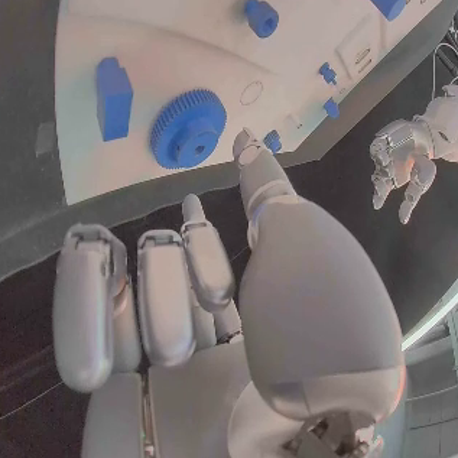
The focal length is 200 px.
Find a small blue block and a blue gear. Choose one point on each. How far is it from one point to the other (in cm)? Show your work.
Small blue block: pixel (111, 96), depth ≈ 5.7 cm
Blue gear: pixel (188, 124), depth ≈ 12.3 cm
Difference across the image ≈ 1.9 cm
Depth difference = 12.3 − 5.7 = 6.6 cm
Total distance = √(difference across the image² + depth difference²) = √(1.9² + 6.6²) = 6.9 cm
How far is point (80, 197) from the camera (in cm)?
11.8
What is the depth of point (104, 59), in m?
0.06
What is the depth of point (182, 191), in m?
0.24
